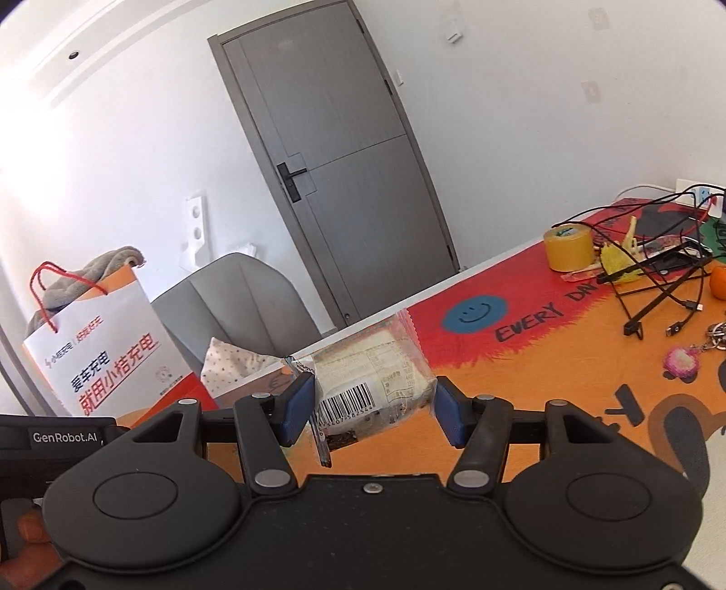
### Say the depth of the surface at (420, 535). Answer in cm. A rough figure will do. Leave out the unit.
4

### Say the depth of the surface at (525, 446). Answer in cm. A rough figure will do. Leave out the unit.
24

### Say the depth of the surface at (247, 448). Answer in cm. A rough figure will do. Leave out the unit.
7

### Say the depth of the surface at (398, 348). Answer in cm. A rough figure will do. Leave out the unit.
14

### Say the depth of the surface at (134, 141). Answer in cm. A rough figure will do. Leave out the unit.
144

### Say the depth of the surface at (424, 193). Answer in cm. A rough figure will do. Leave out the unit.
193

